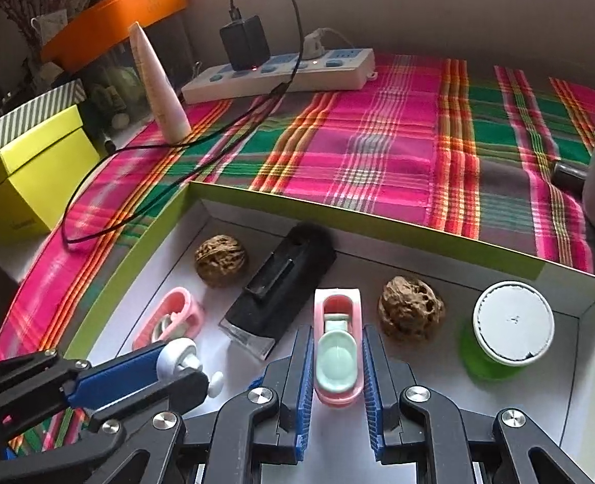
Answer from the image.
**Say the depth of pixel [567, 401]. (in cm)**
8.5 centimetres

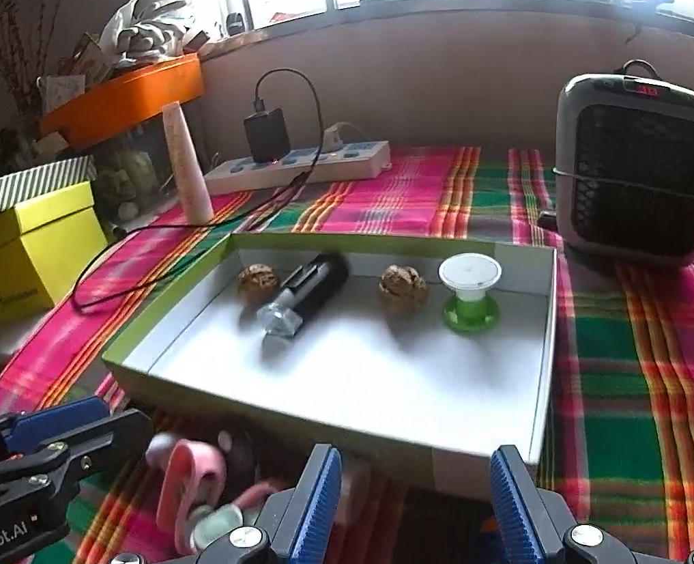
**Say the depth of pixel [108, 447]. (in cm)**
13.2 centimetres

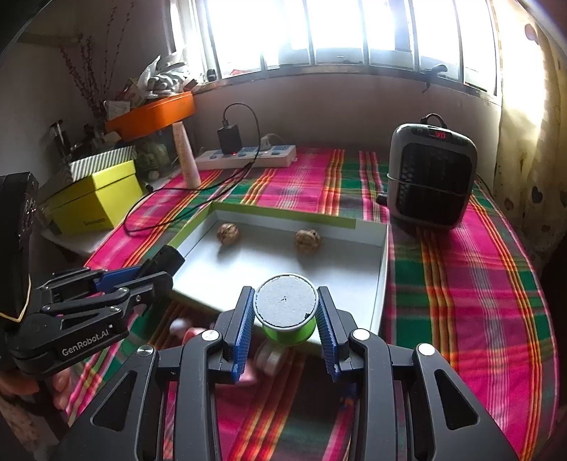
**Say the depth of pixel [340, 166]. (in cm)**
43.1 centimetres

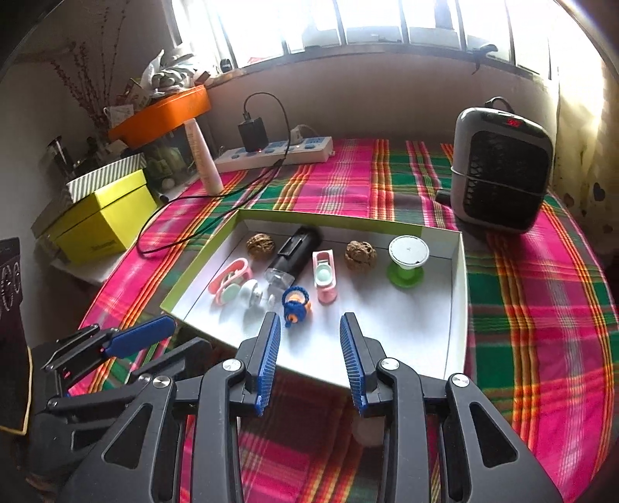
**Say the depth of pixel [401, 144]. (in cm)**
41.3 centimetres

